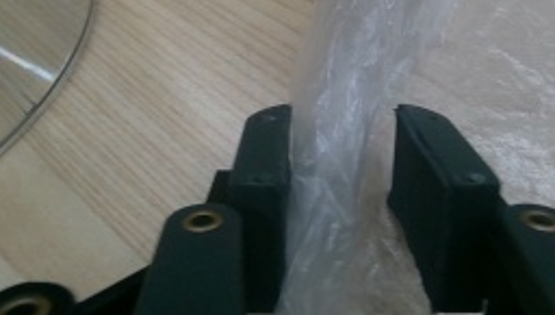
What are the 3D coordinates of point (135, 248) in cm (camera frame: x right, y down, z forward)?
(-3.2, 2.0, 11.0)

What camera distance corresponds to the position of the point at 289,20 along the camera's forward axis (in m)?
0.135

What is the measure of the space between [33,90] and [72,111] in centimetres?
1.4

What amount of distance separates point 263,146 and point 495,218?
0.127 ft

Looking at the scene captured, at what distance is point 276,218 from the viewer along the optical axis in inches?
2.88

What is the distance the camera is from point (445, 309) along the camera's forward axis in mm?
76

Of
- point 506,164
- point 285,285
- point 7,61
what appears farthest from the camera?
point 7,61

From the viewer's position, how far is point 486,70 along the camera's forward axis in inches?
4.90

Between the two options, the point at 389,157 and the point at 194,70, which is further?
the point at 194,70

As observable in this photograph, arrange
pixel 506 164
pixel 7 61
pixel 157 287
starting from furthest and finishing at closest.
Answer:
pixel 7 61, pixel 506 164, pixel 157 287

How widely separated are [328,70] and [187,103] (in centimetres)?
3.9

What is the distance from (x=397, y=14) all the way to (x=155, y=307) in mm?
99

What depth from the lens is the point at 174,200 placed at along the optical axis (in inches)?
4.50

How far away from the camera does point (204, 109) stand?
125mm

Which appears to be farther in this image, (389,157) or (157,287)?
(389,157)

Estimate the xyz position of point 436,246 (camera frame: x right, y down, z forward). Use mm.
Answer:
(25, 14, 73)

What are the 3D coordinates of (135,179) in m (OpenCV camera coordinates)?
(-0.034, 0.005, 0.117)

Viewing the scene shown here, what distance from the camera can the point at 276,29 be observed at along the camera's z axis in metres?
0.135

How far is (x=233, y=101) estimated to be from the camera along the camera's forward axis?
125 millimetres

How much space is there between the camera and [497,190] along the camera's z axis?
0.068m

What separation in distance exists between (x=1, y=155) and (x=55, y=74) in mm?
25

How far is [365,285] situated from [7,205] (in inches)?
3.37

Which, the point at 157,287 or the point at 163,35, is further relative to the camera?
the point at 163,35
